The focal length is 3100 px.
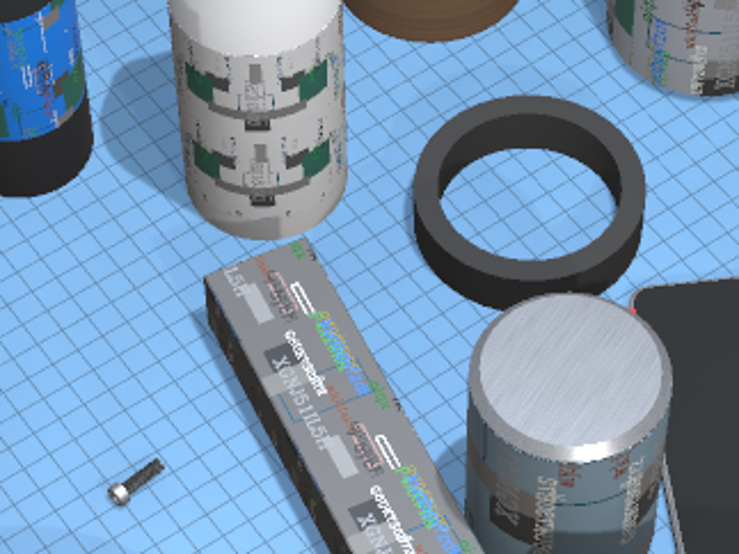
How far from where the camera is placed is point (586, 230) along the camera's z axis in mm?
1303

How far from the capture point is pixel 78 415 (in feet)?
4.11

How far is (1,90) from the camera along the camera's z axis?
4.123ft

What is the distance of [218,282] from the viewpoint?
124.7 cm

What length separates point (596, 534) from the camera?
1158mm

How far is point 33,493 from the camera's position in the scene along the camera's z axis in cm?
123.2

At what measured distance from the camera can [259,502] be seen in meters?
1.23

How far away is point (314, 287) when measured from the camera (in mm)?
1245
